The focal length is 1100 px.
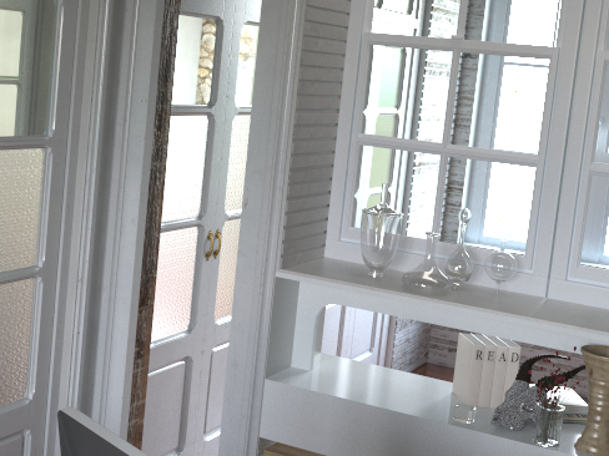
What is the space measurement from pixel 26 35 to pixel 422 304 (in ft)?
4.60

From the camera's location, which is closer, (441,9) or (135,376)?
(441,9)

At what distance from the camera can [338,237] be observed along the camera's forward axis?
3666 mm

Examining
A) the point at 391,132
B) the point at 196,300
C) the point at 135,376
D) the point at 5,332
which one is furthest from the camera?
the point at 196,300

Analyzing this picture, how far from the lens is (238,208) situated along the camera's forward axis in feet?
15.2

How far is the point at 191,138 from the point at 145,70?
69cm

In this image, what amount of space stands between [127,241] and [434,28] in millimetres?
1205

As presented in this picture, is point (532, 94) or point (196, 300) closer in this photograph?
point (532, 94)

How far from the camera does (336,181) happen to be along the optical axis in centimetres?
365

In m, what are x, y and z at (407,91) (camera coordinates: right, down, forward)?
(0.33, -0.44, 3.55)

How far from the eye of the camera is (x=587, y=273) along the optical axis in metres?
3.35

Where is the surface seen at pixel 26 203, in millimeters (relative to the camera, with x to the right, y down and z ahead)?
(-852, -74, 3339)

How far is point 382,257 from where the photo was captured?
11.2ft

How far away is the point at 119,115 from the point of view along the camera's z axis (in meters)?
3.56

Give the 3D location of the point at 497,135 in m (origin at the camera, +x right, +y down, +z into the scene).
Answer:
(0.59, -0.29, 3.44)

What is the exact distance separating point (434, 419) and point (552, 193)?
758 millimetres

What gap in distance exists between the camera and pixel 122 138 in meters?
3.57

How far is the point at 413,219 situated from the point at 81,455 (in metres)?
1.94

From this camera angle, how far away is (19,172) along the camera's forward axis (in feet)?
10.8

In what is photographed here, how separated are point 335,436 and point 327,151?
0.91 meters

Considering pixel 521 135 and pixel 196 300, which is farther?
pixel 196 300

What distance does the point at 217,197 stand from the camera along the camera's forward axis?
441 cm

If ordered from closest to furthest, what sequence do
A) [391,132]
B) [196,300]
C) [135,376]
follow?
[391,132] < [135,376] < [196,300]
